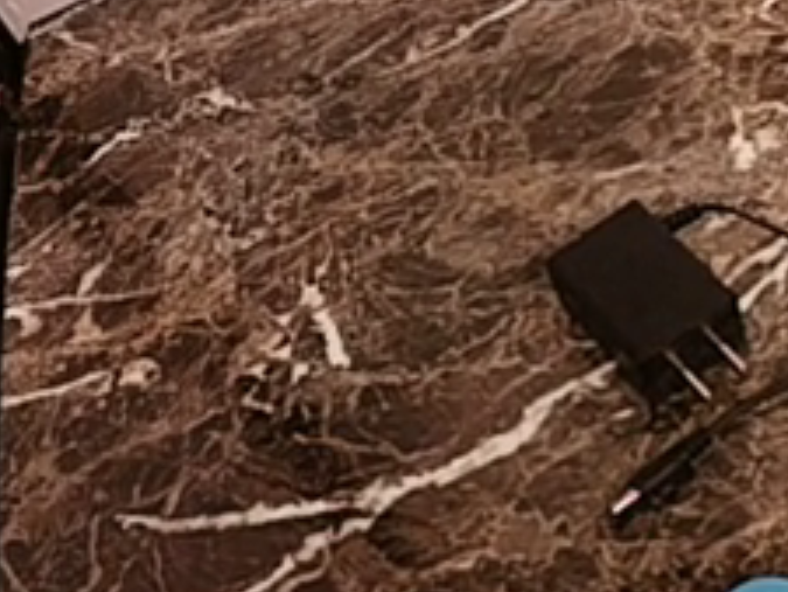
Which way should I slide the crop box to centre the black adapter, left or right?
Right.
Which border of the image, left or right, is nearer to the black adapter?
Right.
